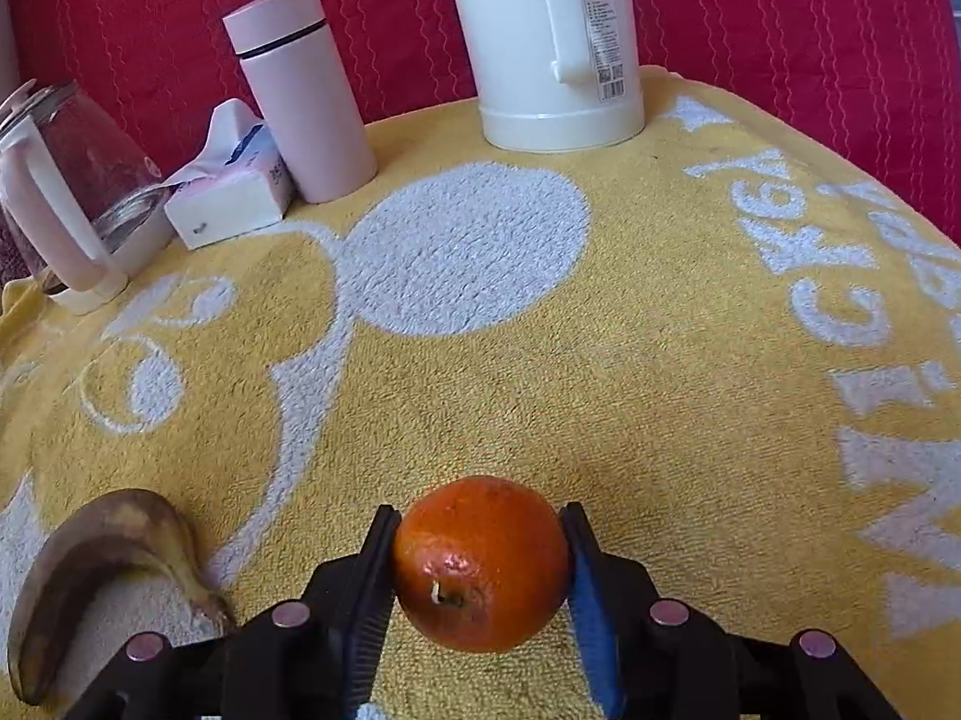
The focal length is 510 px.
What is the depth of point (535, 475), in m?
0.157
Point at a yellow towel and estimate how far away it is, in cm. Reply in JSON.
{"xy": [696, 331], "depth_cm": 18.2}
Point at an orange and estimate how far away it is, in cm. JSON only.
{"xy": [481, 564], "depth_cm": 9.2}
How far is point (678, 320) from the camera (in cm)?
18.8
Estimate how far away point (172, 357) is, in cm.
23.9
